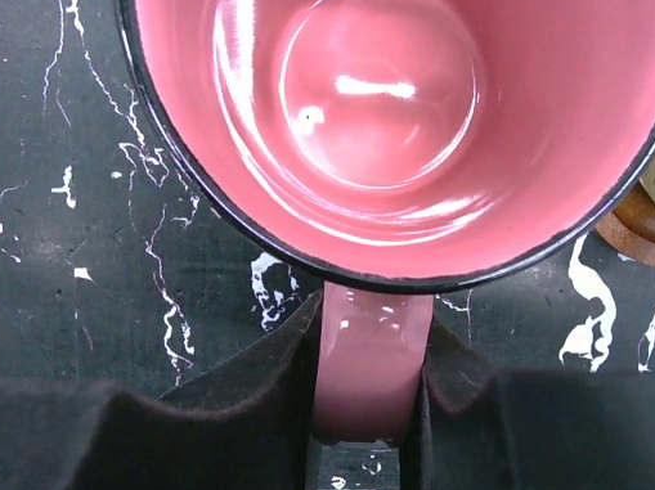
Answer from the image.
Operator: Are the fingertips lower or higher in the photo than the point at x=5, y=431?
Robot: higher
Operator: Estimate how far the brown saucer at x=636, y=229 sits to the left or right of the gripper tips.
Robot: right by 10.8cm
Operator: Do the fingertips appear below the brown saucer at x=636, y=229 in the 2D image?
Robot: yes
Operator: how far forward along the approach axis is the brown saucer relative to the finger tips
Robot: 5.0cm
